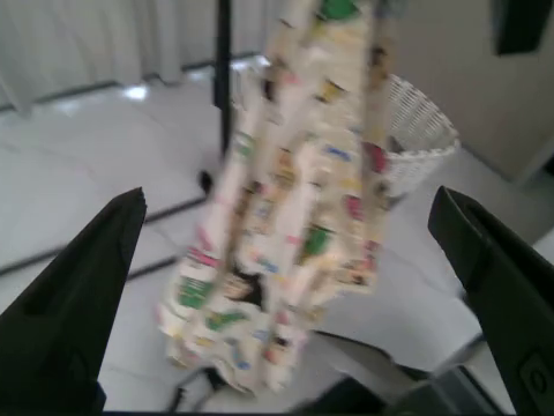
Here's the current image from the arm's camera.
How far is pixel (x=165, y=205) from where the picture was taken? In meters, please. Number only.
1.15
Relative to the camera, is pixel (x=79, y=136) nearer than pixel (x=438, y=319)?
no
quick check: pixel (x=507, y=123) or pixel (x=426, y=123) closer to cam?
pixel (x=426, y=123)
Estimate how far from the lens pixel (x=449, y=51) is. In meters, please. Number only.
1.46
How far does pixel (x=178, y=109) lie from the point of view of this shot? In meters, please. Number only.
1.44
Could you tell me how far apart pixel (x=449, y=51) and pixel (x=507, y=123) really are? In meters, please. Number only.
0.35
